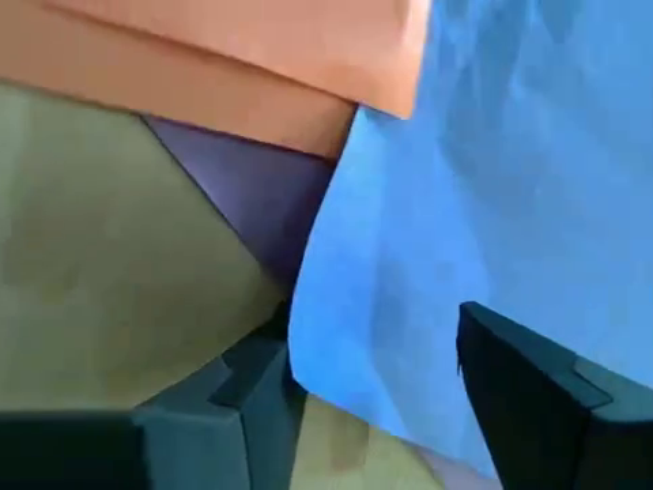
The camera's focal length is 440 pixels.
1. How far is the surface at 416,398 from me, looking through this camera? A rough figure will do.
109 mm
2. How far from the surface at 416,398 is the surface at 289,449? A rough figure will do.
40 mm
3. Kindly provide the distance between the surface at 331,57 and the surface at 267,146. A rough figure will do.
23 mm
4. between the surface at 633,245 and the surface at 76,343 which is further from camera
the surface at 633,245
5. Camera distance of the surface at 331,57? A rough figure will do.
92 mm
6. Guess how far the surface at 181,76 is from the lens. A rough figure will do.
85 mm
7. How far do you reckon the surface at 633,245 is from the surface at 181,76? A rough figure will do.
144 mm
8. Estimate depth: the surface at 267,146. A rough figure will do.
92 mm
